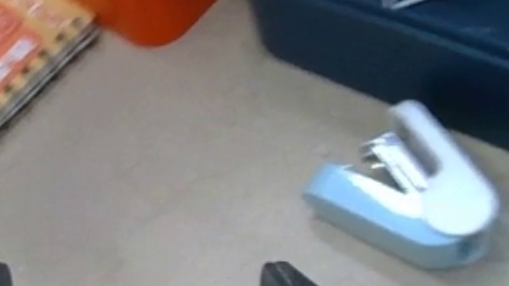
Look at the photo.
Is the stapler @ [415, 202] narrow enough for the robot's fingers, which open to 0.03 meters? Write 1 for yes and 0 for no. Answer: 0
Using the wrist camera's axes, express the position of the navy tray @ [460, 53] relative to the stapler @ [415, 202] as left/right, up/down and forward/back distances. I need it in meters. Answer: right: 0.014, up: 0.053, back: 0.006
